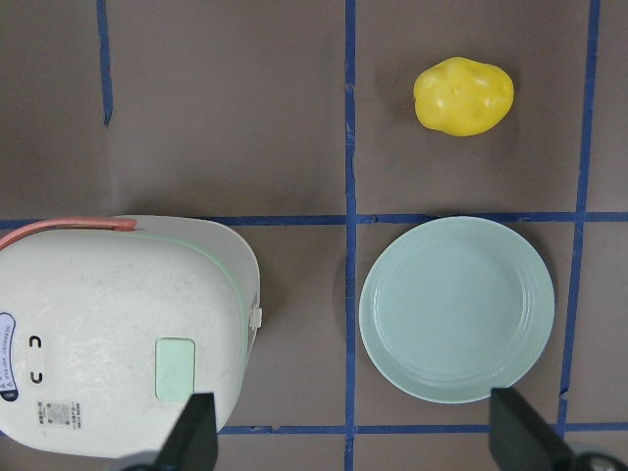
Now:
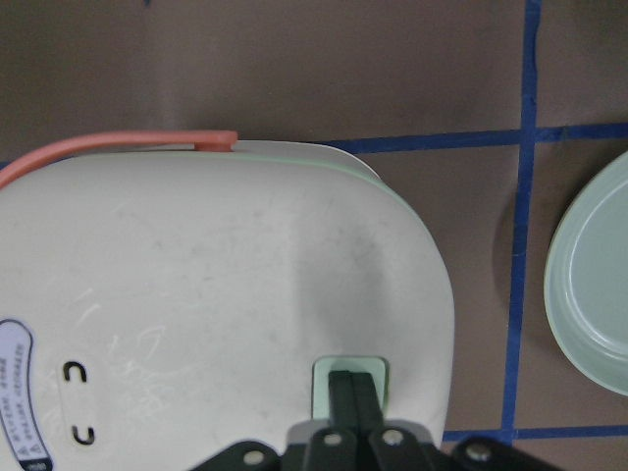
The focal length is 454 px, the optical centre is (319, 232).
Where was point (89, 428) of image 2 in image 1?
[40, 373]
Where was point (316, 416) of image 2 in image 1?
[156, 369]
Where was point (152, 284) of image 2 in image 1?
[77, 297]
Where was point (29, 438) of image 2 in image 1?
[7, 378]
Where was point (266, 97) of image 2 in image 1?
[181, 187]
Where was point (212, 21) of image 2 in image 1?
[148, 139]
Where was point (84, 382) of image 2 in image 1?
[39, 347]
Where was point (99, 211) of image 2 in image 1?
[55, 260]
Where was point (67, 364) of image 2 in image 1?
[31, 337]
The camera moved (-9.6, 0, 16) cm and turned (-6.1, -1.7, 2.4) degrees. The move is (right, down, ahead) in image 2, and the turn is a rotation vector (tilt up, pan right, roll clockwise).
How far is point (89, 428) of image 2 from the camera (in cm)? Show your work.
Same point in image 1: (40, 373)
Lens distortion: small
Corrected for the turn = (40, 373) rotated by (6.1, 1.7, -2.4) degrees = (70, 330)
Parallax in y = 330 - 428 = -98 px
Pixels from centre = 330 - 232 = 98 px
Depth = (focal length * move down - pixels from centre * move ahead) / parallax = (454 * 0 - 98 * 16) / (-98) = (0 - 1568) / (-98) = -1568 / (-98) = 16.0 cm
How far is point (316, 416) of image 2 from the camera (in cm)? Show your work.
Same point in image 1: (156, 369)
Lens distortion: small
Corrected for the turn = (156, 369) rotated by (6.1, 1.7, -2.4) degrees = (180, 323)
Parallax in x = 180 - 316 = -136 px
Pixels from centre = 180 - 319 = -139 px
Depth = (focal length * move right - pixels from centre * move ahead) / parallax = (454 * (-9.6) - (-139) * 16) / (-136) = (-4358.4 - (-2224)) / (-136) = -2134.4 / (-136) = 15.7 cm
